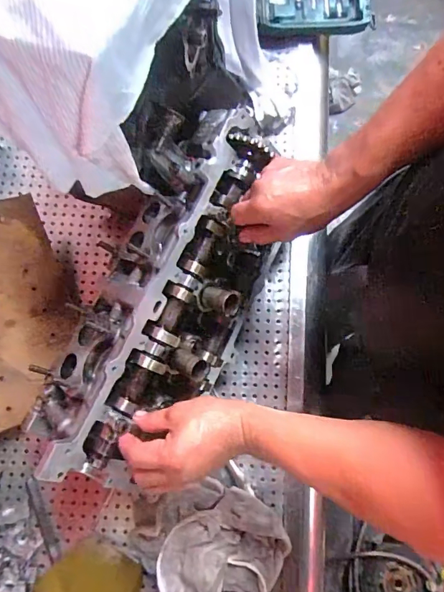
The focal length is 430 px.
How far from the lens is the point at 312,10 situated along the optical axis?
2.335 ft

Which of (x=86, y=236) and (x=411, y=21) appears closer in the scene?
(x=86, y=236)

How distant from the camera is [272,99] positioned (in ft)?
2.29

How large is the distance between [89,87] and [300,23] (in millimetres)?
524

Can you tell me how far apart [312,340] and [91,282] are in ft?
1.21

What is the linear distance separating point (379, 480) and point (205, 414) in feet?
0.55

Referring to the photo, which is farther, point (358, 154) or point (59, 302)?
point (59, 302)

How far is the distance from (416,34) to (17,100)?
150.7cm

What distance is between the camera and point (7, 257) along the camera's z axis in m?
0.63

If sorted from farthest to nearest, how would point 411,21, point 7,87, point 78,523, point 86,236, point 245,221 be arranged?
point 411,21
point 86,236
point 78,523
point 245,221
point 7,87

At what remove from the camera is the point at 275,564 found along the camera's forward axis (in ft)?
1.87

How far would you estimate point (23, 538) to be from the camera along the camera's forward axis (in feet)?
2.00

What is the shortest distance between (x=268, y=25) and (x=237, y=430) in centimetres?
66.6

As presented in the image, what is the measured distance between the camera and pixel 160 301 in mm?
487

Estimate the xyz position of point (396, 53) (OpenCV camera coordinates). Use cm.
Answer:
(58.7, -81.5, 142.4)

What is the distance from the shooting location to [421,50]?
1420mm

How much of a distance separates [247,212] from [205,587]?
1.526ft

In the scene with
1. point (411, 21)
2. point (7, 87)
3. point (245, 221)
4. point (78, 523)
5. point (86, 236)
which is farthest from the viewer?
point (411, 21)

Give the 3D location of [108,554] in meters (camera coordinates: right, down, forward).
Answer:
(-0.158, 0.362, 0.613)

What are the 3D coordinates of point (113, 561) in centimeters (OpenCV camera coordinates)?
(-15.1, 36.8, 60.8)

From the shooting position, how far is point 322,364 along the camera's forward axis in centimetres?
69.4

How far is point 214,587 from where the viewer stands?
0.55 meters

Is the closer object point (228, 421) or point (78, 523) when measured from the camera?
point (228, 421)
